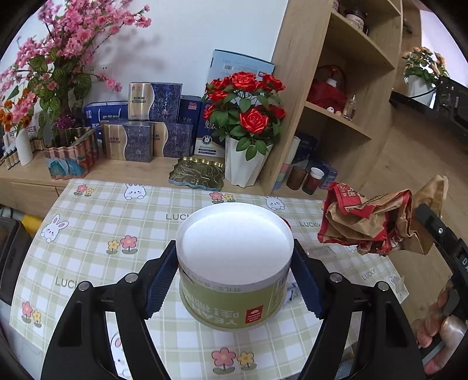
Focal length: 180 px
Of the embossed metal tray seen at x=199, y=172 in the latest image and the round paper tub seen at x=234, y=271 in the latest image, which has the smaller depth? round paper tub
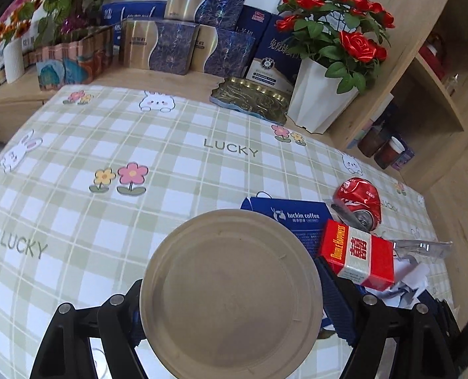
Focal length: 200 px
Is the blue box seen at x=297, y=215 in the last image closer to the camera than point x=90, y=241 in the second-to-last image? yes
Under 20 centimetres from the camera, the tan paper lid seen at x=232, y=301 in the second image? yes
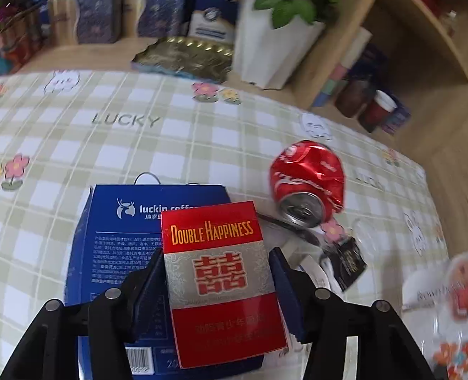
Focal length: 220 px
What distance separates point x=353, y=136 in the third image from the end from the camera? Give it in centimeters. 70
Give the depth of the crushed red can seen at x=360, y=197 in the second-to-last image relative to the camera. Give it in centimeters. 31
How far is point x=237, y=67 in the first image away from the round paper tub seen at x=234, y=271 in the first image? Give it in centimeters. 78
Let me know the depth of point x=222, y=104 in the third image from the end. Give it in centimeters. 49
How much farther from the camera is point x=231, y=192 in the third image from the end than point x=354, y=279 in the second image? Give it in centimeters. 50
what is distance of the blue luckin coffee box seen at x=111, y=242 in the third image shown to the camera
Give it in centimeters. 13
